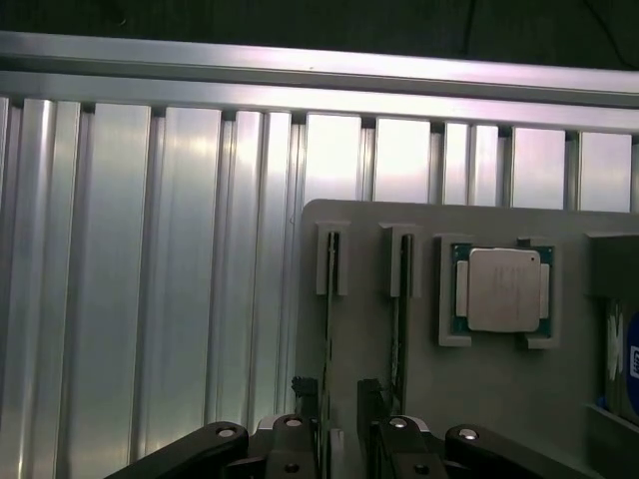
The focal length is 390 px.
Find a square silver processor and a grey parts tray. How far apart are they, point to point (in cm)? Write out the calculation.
Square silver processor: pixel (504, 288), depth ≈ 20.1 cm
Grey parts tray: pixel (524, 384), depth ≈ 21.3 cm
Difference across the image ≈ 5.7 cm
Depth difference = 21.3 - 20.1 = 1.2 cm
Total distance = sqrt(difference across the image^2 + depth difference^2) = sqrt(5.7^2 + 1.2^2) = 5.8 cm
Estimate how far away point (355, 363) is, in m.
0.211
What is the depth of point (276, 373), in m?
0.219
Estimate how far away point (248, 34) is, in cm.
107.4
